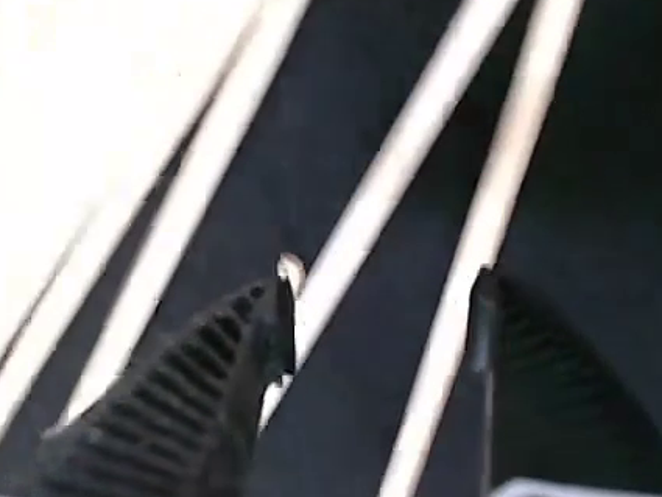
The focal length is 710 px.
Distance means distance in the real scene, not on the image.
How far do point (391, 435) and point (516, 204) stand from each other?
0.229ft

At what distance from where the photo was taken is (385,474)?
7.46 inches

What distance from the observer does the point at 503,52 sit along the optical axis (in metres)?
0.13

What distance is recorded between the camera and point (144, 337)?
166 millimetres

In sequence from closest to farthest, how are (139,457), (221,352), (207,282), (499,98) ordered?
(139,457) → (221,352) → (499,98) → (207,282)

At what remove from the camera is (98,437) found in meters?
0.09

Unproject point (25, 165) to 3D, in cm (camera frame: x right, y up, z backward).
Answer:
(-6.1, 1.6, -14.0)

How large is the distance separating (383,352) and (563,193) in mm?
55

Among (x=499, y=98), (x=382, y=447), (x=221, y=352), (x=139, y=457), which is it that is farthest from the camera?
(x=382, y=447)

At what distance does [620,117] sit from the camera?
0.441ft

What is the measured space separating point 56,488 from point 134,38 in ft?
0.25

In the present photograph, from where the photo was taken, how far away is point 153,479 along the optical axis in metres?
0.09

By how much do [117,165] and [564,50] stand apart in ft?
0.29

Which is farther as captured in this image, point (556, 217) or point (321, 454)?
point (321, 454)

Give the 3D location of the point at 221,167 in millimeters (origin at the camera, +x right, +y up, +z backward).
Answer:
(-22, 16, -142)

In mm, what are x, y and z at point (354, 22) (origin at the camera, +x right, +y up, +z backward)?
(4, 41, -127)

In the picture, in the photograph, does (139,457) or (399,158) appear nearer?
(139,457)

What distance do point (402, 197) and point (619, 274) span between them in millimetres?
51

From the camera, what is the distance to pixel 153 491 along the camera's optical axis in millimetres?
86

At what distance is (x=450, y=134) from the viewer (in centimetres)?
13.7

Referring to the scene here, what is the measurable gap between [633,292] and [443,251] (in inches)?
1.68

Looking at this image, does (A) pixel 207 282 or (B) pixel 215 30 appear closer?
(B) pixel 215 30

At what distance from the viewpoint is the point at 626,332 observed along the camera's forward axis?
162mm
